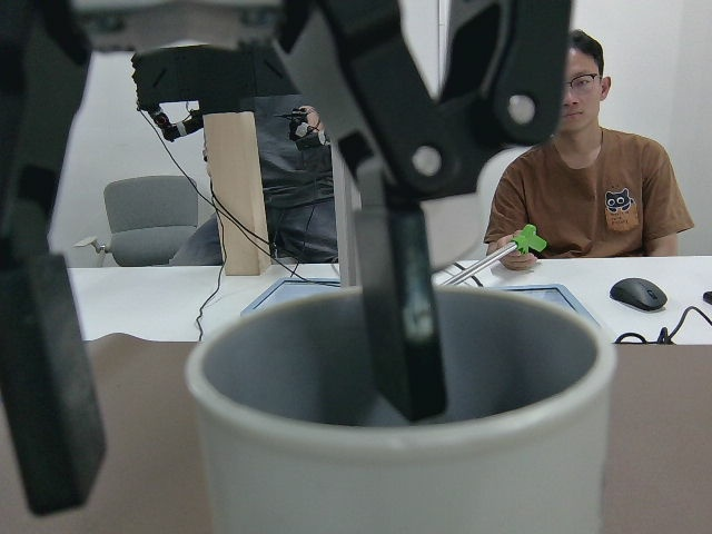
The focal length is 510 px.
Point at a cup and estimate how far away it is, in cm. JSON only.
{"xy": [309, 453], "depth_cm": 8.0}
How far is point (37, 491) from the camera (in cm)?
8.1
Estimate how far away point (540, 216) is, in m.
1.501
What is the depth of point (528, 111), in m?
0.099
